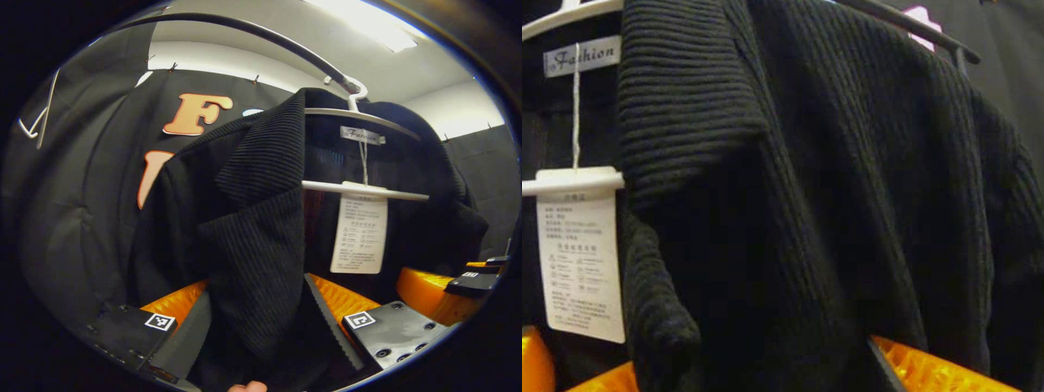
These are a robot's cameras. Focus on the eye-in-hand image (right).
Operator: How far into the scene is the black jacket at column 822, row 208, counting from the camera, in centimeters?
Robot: 12.0 cm.
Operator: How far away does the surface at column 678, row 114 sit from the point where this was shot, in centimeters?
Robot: Estimated at 9.6 cm.
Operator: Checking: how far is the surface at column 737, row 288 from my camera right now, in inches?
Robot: Roughly 4.3 in from the viewpoint.
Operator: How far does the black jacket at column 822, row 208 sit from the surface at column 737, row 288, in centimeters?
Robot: They're about 4.0 cm apart.
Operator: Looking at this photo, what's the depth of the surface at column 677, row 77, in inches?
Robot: Roughly 3.9 in from the viewpoint.
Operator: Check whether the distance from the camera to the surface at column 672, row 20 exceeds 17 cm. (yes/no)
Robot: no
